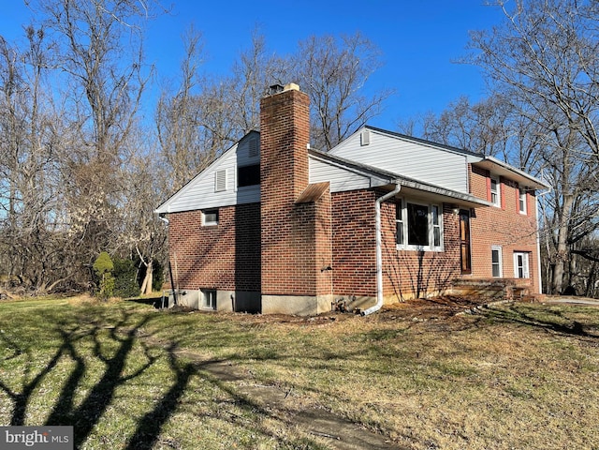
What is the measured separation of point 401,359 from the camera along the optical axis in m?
6.50

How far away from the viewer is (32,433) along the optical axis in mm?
3865

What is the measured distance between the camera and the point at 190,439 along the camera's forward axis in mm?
3797

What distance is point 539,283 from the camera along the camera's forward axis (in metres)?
20.6

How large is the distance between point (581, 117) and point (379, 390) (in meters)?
7.40

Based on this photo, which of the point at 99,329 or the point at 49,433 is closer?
the point at 49,433

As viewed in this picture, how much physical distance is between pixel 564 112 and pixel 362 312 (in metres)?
5.93

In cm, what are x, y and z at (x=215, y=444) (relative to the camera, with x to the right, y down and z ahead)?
(-67, 176, 371)

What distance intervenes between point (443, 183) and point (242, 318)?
8012 millimetres

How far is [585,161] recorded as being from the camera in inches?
367

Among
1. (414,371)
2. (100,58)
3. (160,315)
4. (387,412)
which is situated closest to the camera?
(387,412)

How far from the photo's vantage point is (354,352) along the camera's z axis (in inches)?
275

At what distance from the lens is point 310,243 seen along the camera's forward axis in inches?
423

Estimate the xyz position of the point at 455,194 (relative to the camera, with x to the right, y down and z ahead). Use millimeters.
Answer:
(4236, -827, 12602)

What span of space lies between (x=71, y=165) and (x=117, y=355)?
49.8 feet

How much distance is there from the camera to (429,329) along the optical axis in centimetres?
840

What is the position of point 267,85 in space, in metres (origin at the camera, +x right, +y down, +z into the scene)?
(-2.08, -8.96, 29.88)

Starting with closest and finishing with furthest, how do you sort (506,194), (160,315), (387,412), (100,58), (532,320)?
(387,412)
(532,320)
(160,315)
(506,194)
(100,58)

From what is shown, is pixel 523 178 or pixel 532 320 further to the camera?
pixel 523 178

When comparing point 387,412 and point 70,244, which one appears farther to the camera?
point 70,244

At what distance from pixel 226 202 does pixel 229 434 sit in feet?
32.5

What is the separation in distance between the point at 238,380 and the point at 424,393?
2180 millimetres

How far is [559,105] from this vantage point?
9352 mm
